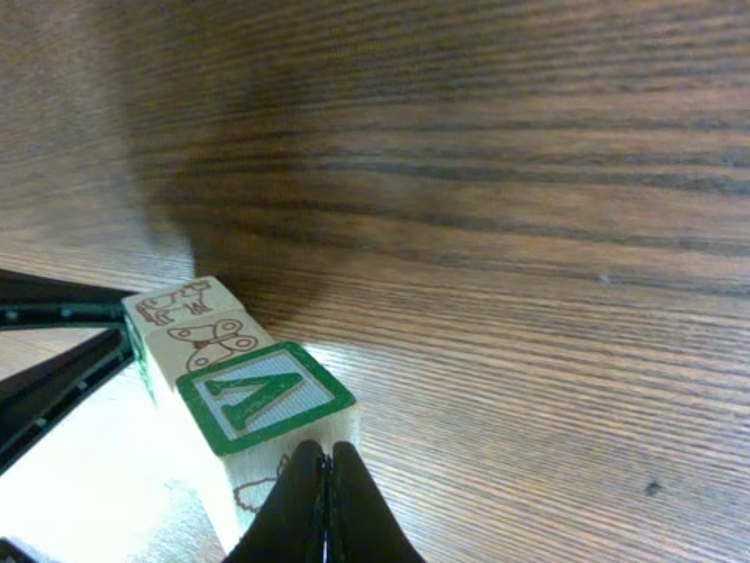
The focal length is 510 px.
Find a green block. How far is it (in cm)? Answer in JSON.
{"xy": [261, 393], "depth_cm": 10.8}
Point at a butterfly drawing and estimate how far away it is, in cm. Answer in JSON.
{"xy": [217, 338], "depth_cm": 13.3}
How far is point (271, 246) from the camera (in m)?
0.15
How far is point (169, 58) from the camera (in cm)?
14.9
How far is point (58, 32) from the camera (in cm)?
17.2
